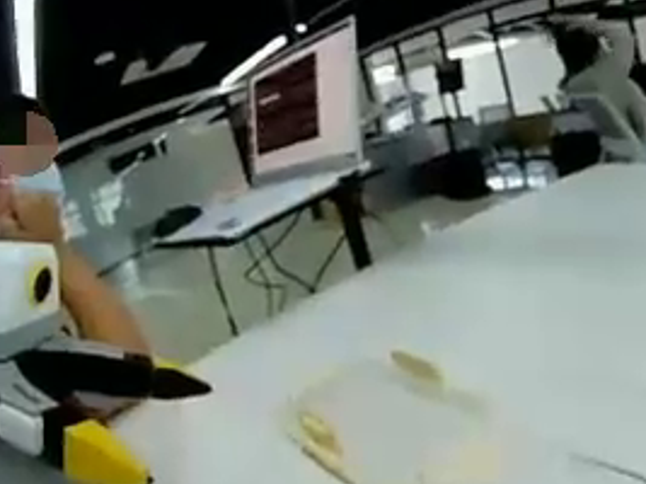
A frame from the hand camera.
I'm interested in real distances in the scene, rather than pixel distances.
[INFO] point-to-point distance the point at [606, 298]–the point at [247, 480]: 0.37 metres
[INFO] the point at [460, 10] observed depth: 4.82 metres
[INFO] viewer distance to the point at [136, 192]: 4.90 metres
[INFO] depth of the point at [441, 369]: 0.41 metres
